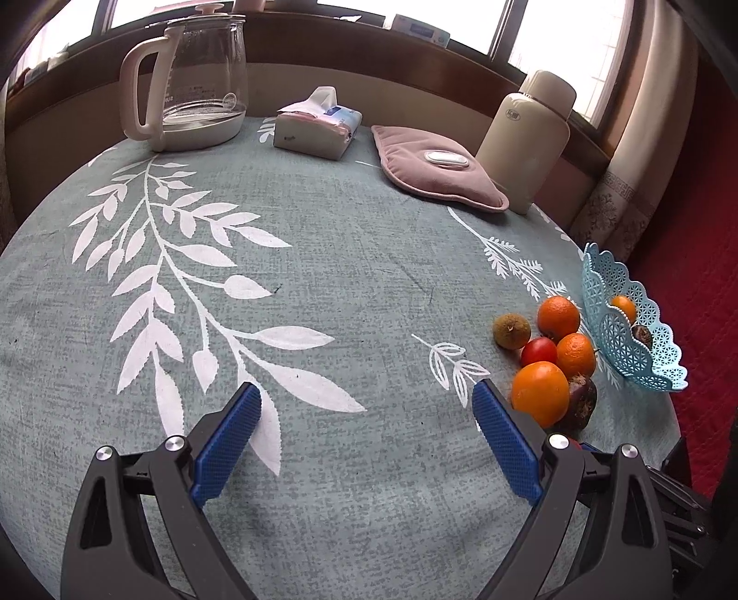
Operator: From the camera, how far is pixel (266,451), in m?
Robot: 0.105
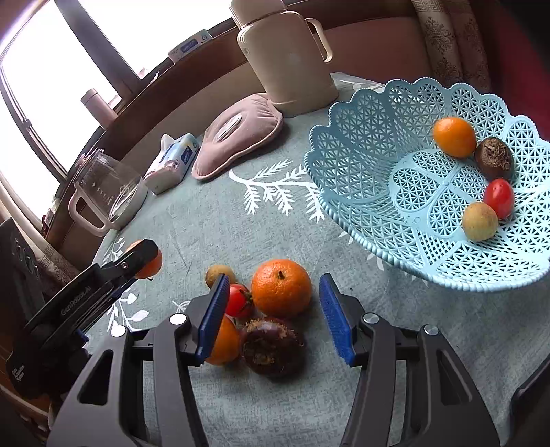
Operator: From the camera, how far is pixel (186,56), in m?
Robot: 0.396
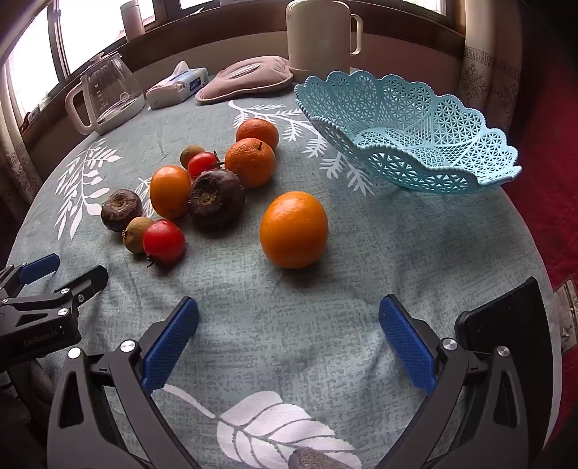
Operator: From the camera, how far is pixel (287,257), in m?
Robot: 0.112
